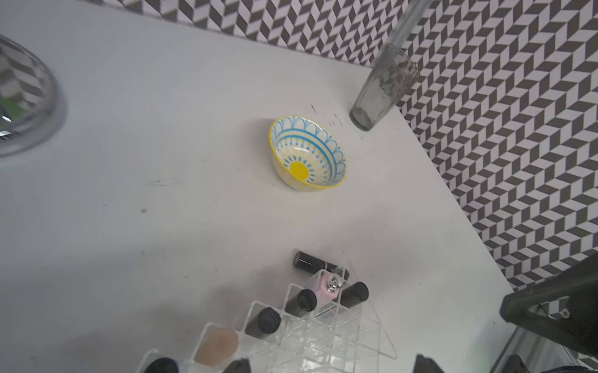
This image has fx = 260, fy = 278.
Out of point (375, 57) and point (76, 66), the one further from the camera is point (375, 57).
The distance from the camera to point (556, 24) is 49.2 cm.
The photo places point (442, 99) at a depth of 67.0 cm.
